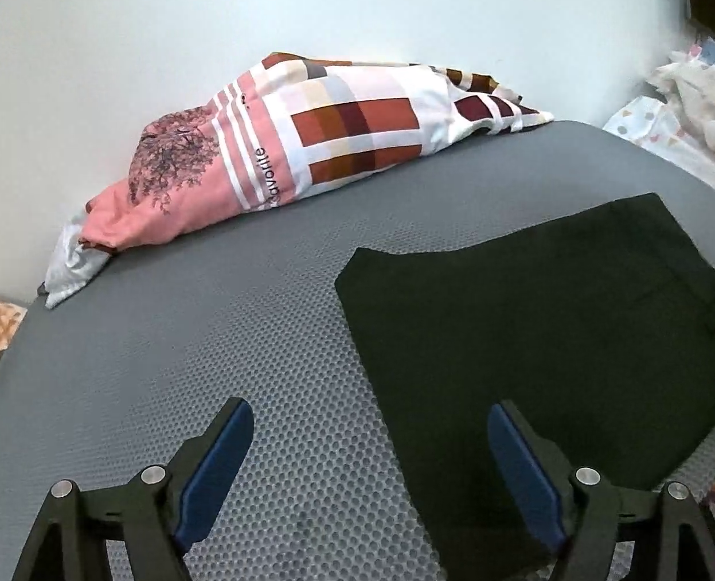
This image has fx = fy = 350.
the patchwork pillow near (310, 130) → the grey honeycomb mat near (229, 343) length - 27 centimeters
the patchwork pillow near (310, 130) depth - 40 centimeters
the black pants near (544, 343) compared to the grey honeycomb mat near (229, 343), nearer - the black pants
